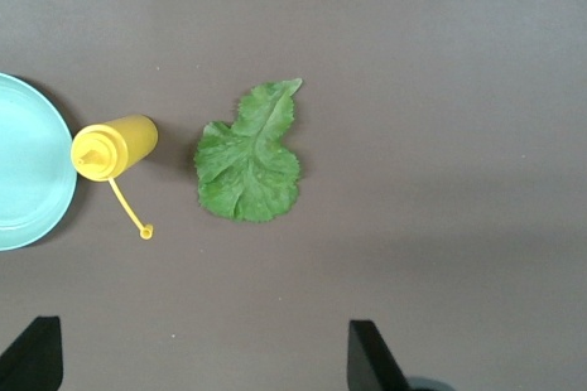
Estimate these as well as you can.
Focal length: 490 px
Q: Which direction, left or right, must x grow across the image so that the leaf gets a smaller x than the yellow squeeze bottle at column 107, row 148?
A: left
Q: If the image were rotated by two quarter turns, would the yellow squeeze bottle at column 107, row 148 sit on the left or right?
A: right
